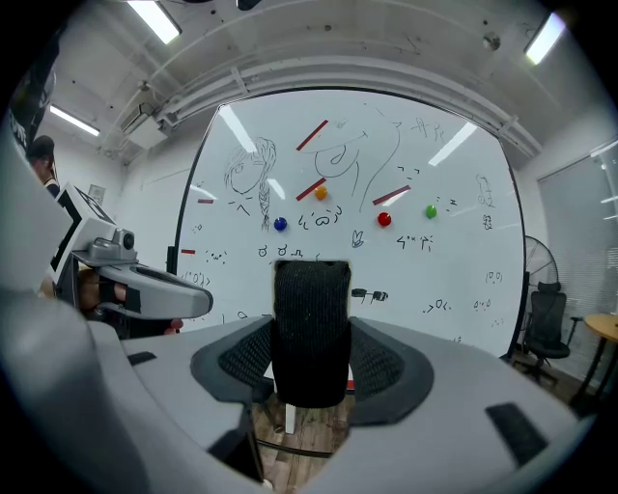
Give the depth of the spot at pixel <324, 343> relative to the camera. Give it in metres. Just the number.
0.090

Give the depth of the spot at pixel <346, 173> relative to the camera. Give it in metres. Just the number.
0.312

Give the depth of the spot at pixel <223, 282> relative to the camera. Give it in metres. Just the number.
0.326

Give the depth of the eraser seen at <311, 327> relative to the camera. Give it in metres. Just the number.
0.092

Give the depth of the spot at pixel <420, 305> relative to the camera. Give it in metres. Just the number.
0.268

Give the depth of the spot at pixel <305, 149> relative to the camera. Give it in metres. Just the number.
0.330

